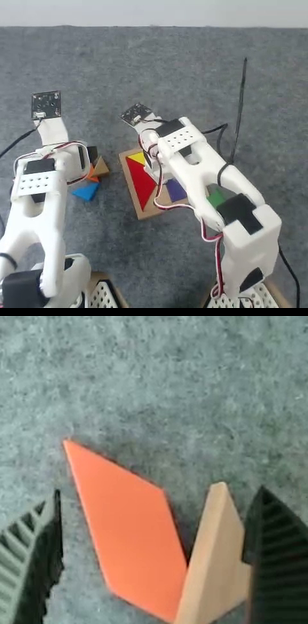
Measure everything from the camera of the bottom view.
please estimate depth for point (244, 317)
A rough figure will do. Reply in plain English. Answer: Estimated at 17 centimetres.
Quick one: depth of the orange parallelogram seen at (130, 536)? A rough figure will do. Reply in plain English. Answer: The camera is 16 centimetres from the orange parallelogram seen at (130, 536).
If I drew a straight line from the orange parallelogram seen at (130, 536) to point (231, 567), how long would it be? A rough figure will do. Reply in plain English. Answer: Looks like 3 centimetres.
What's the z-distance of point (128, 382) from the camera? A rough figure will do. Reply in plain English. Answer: Somewhere near 17 centimetres.
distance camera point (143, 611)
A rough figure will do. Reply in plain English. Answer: Point (143, 611) sits about 17 centimetres away.
